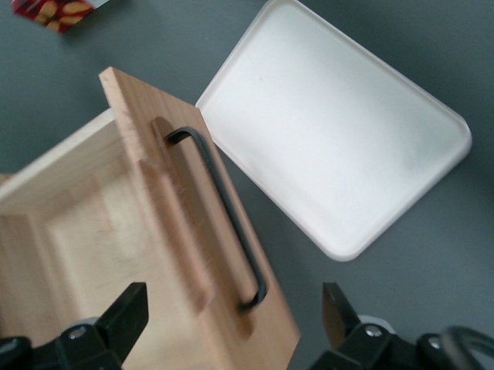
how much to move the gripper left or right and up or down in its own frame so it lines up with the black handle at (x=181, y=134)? left 1.8 in; up 3.3 in
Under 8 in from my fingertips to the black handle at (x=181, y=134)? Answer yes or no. yes
